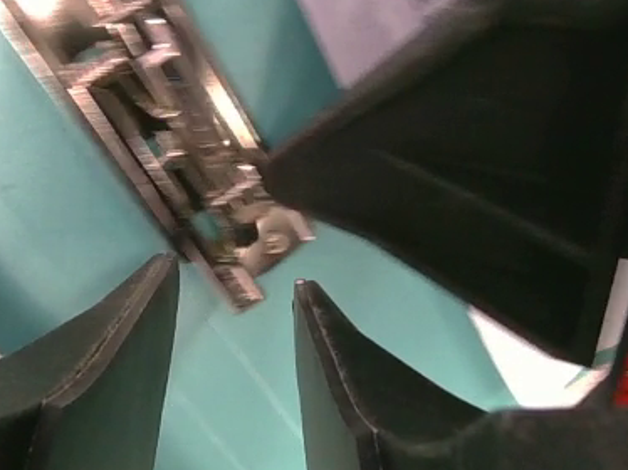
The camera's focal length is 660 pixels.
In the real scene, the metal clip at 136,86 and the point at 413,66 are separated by 6cm, point to point.
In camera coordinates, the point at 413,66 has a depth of 11cm.
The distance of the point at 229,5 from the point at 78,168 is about 5cm.
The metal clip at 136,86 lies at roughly 14cm from the camera.
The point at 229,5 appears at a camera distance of 14cm.
